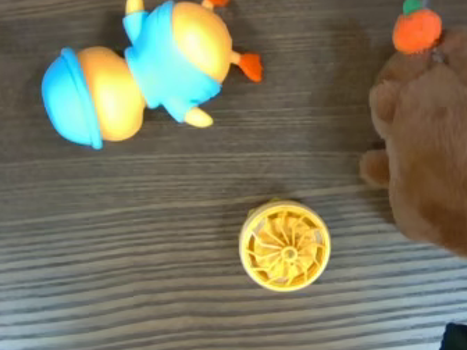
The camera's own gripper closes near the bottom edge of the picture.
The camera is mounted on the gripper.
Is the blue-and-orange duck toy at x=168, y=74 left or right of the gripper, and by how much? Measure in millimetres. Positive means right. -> -26
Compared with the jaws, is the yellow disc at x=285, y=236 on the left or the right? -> right
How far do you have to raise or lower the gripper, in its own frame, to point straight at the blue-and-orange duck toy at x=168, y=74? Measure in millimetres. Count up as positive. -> 24
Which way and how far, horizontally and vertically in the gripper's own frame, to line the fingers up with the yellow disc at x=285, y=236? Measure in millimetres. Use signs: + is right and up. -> 36, -63
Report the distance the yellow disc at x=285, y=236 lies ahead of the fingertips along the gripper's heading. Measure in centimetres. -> 14.3
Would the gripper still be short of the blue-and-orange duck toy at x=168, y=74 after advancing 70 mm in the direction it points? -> yes
